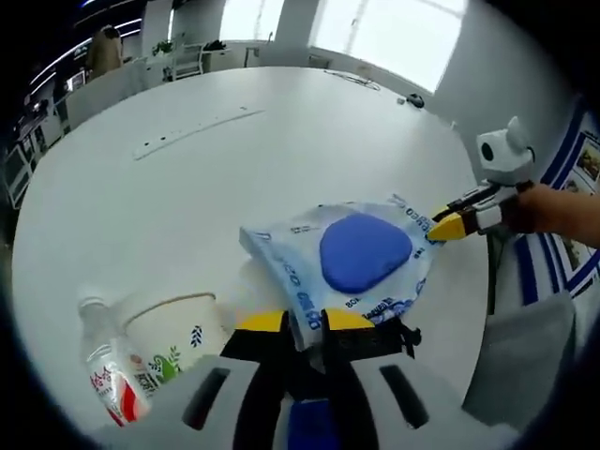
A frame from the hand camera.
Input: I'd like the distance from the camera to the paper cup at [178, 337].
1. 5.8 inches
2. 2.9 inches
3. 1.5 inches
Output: 2
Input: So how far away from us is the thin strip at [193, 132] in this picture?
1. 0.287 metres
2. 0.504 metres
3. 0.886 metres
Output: 1
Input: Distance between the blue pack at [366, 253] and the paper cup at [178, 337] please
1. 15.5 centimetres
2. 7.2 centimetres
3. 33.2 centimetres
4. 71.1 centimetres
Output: 1
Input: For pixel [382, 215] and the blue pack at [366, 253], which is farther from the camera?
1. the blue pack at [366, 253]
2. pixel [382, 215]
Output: 2
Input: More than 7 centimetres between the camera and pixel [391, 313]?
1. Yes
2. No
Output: 1
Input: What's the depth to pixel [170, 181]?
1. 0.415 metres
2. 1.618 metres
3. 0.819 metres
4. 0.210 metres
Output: 4
